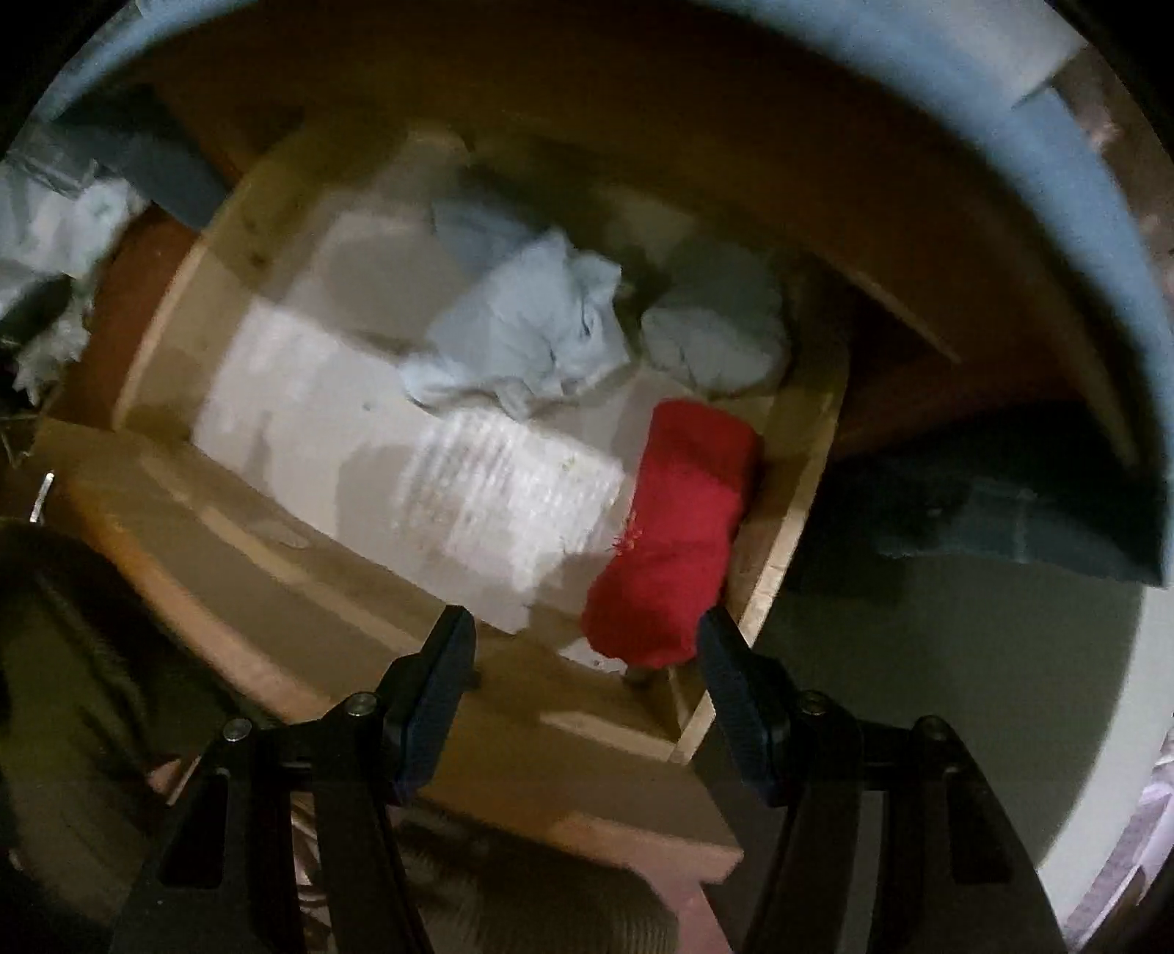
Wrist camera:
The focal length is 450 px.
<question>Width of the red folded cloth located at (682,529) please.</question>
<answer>approximately 48mm</answer>
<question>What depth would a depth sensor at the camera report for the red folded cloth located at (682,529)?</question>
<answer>approximately 188mm</answer>
